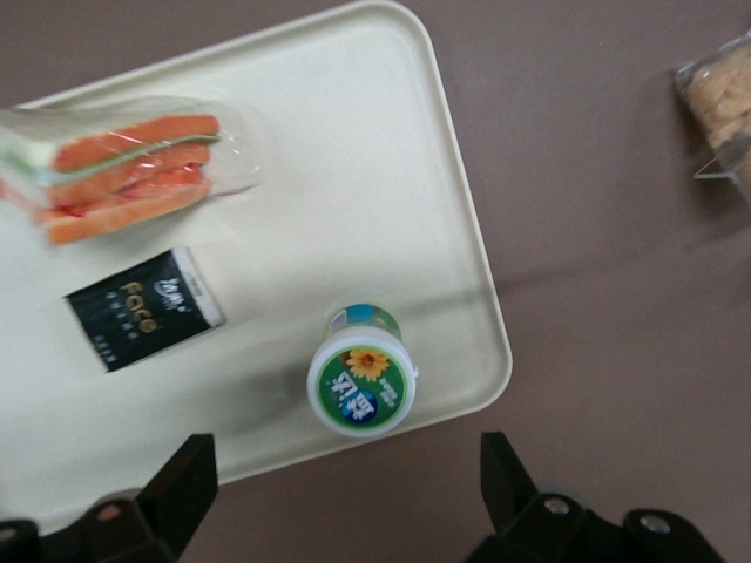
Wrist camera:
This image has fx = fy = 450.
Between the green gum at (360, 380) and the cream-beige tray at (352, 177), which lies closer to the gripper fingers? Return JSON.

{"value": "green gum"}

